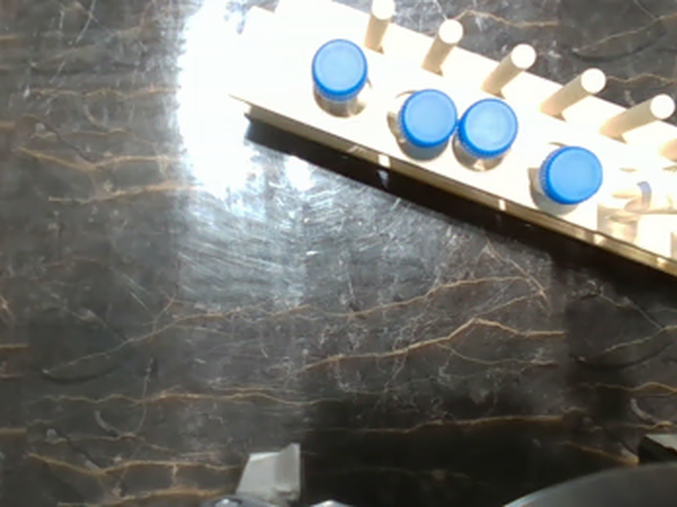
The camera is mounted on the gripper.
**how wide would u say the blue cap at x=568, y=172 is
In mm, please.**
Approximately 22 mm

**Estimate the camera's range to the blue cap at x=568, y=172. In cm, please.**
Approximately 31.2 cm

